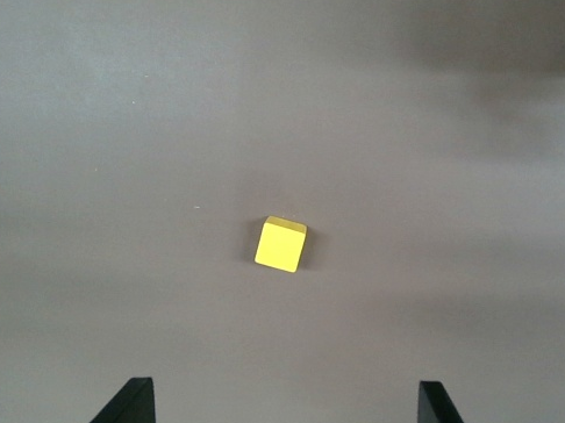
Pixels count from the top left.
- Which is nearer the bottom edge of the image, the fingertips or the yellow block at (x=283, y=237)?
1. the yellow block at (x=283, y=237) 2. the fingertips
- 2.
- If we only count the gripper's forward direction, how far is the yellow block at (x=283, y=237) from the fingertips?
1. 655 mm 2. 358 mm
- 2.
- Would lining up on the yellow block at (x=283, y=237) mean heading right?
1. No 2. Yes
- 1.
